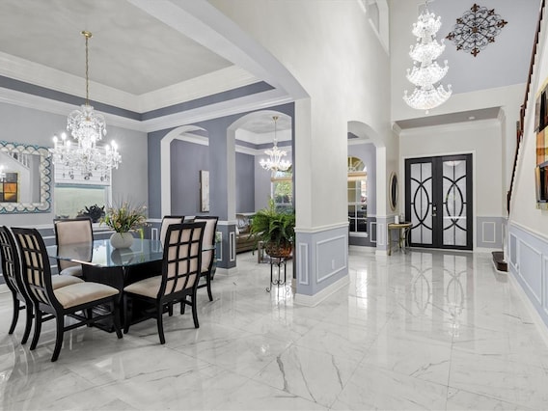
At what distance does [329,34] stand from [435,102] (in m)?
2.47

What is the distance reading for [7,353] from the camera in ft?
9.09

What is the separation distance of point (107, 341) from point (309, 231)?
2316mm

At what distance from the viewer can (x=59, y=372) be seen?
2442 mm

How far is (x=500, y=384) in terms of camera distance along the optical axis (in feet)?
7.01

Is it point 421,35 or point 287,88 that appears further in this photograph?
point 421,35

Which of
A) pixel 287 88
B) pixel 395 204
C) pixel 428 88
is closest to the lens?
pixel 287 88

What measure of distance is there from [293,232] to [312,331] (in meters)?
1.46

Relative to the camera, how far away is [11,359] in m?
2.67

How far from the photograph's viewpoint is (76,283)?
3.22 metres

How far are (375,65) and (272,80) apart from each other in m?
3.24

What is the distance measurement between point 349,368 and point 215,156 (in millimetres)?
4367

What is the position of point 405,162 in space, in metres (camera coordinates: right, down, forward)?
(3.41, -1.11, 8.17)

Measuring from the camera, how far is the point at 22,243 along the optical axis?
2.77 meters

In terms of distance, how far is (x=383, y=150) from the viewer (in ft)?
22.8

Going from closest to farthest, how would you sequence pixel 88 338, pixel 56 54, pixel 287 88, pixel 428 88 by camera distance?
pixel 88 338 < pixel 287 88 < pixel 56 54 < pixel 428 88

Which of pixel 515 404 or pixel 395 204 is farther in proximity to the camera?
pixel 395 204

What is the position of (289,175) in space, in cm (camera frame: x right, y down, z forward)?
(50, -93, 979)

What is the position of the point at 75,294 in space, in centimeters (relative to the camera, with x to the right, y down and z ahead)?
(-166, 75, 275)

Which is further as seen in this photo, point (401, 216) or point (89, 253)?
point (401, 216)

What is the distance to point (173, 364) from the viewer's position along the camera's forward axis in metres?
2.52

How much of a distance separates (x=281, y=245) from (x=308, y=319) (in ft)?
3.79

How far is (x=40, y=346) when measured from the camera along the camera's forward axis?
287 cm
